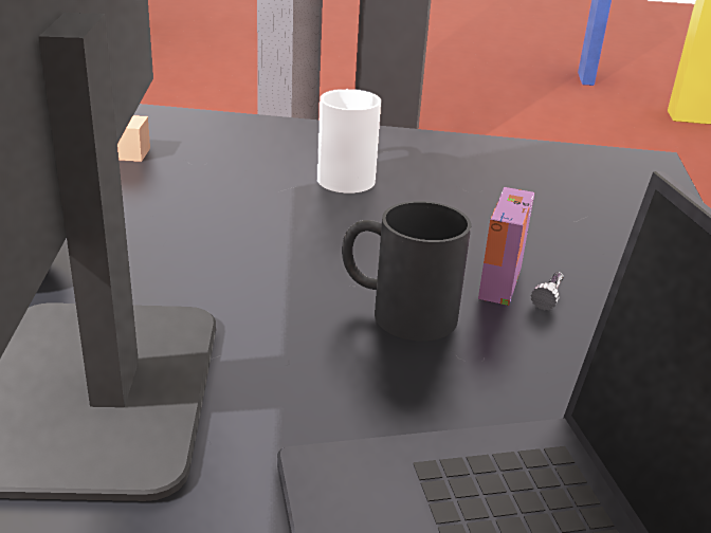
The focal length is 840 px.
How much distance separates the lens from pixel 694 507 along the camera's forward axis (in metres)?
0.48

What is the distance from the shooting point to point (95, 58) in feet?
1.63

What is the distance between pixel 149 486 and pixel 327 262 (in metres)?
0.34

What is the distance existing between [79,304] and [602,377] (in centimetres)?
35.7

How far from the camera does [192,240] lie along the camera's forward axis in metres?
0.84

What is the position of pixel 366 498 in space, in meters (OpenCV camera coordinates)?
(0.007, 0.150, 0.540)

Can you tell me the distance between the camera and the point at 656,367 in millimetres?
516

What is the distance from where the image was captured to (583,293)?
31.38 inches

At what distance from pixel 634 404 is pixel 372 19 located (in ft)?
6.40

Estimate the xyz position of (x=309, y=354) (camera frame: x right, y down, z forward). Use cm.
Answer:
(-3.8, 7.3, 68.9)

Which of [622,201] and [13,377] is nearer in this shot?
[13,377]

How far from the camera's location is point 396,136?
1.12 metres

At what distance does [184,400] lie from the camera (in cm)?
61.5

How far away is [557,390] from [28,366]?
0.41m

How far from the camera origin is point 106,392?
597 millimetres

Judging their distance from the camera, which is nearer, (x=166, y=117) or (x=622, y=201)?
(x=622, y=201)

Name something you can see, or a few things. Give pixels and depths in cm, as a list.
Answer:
- mug [348, 140]: 92.7 cm
- box [506, 245]: 74.2 cm
- bolt [547, 293]: 75.8 cm
